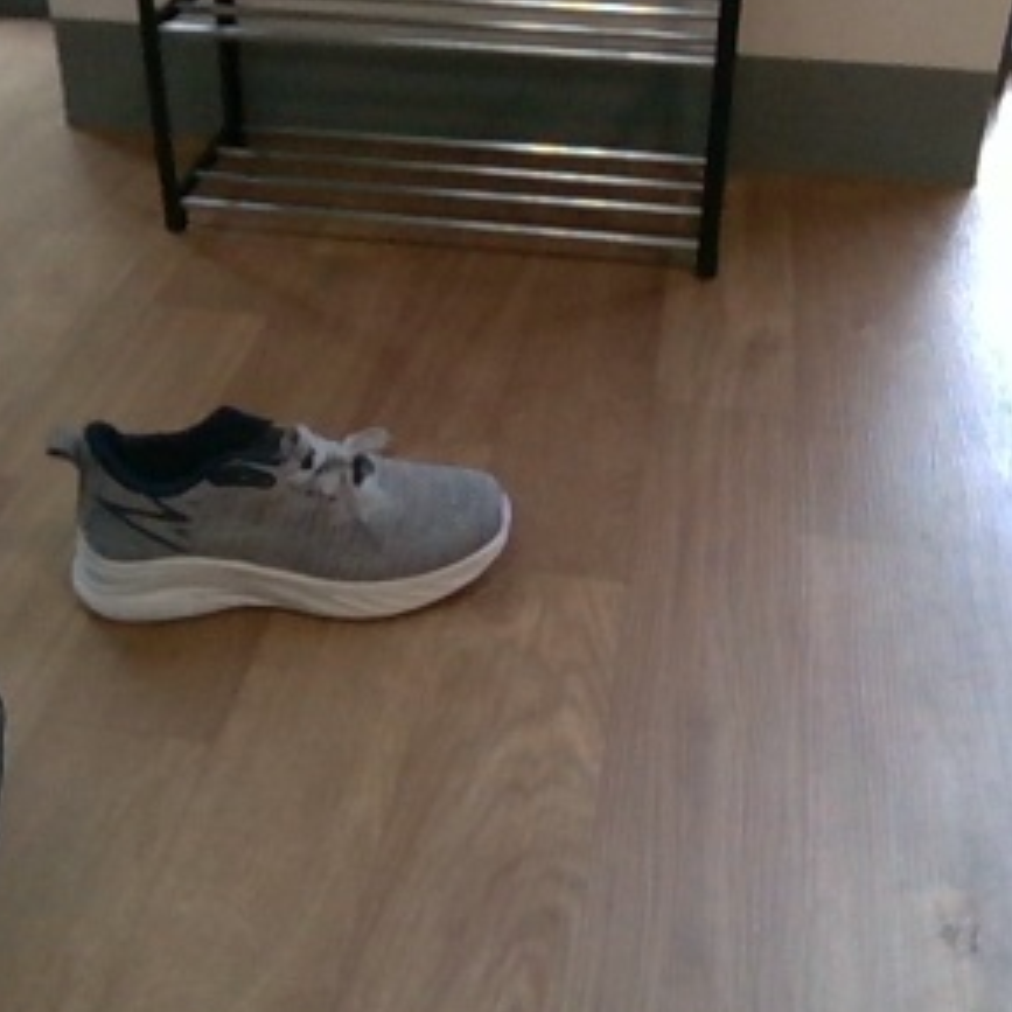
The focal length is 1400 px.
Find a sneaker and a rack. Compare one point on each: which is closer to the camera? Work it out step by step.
Sneaker: at (236, 509), depth ~ 82.9 cm
Rack: at (625, 201), depth ~ 134.7 cm
Depths: 82.9 < 134.7
Closer to the camera: sneaker
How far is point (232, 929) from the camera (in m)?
0.660
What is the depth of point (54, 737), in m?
0.757
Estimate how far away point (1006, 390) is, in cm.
105.5
